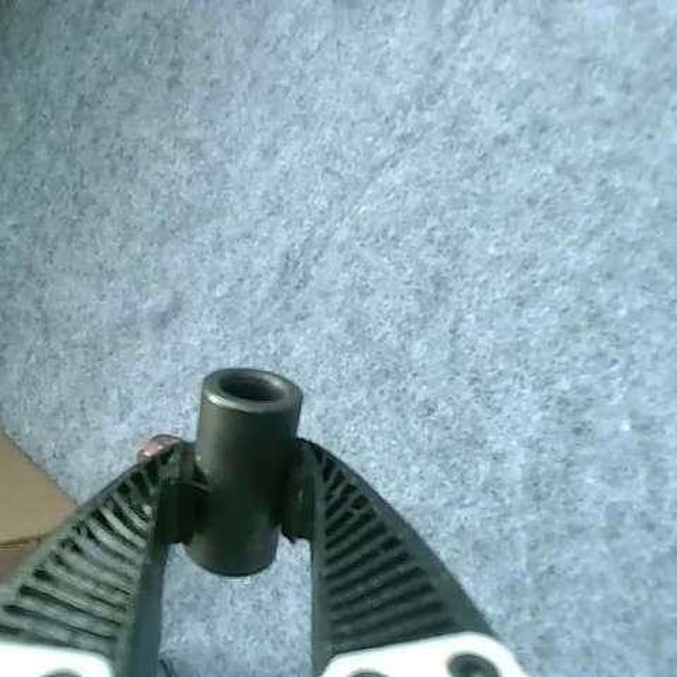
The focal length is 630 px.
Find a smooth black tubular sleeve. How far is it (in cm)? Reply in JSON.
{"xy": [246, 447], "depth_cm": 11.2}
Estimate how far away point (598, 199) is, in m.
0.175
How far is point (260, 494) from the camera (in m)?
0.115
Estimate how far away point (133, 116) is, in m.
0.263
